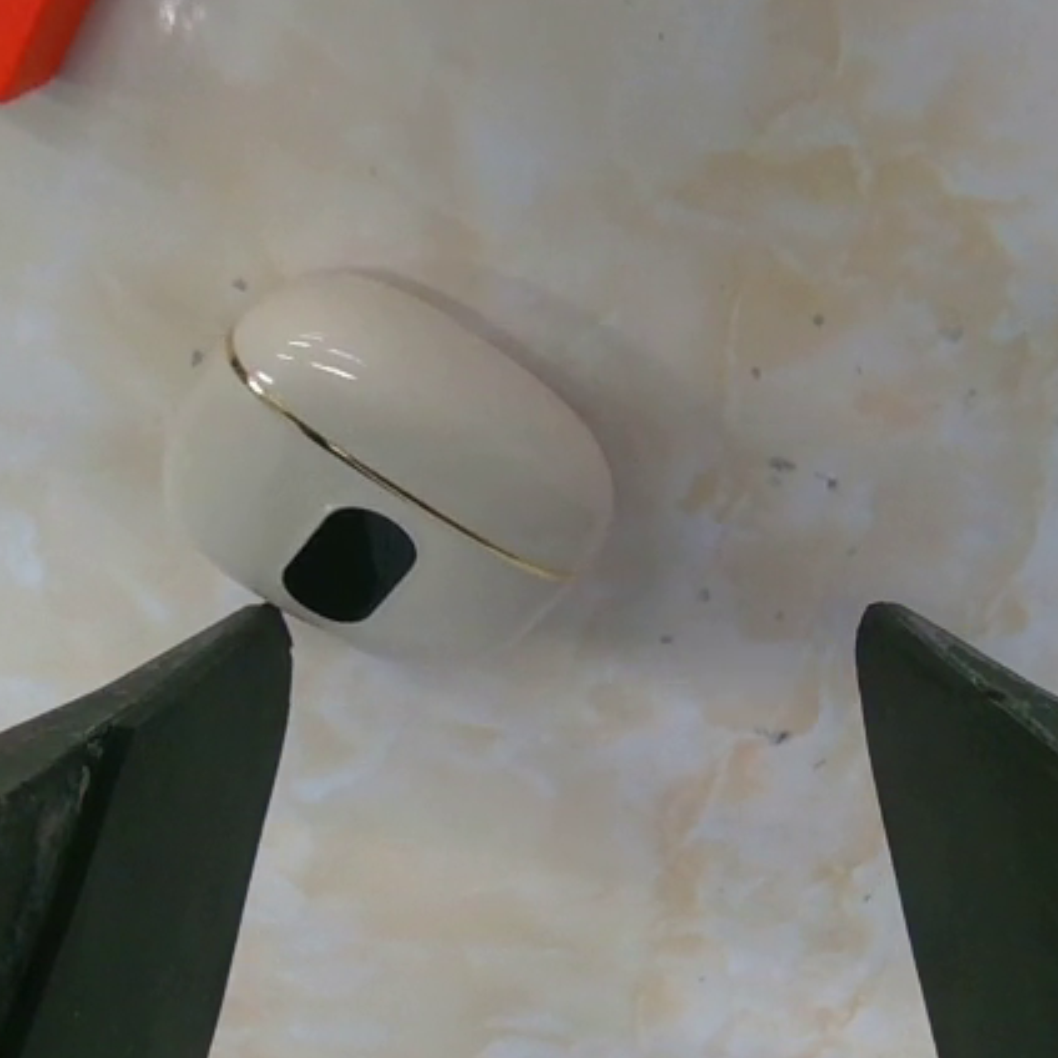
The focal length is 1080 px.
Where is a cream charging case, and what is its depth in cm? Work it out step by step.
Pixel: (390, 482)
Edges: (208, 358), (561, 593)
Span in the image = sqrt((561 - 208)**2 + (593 - 358)**2) = 424 px
Physical span ~ 5.8 cm
Depth = focal length * physical span / span in the image = 1080 * 5.8 / 424 = 14.8 cm
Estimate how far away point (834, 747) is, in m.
0.18
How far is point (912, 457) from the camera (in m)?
0.15
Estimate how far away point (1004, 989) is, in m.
0.10
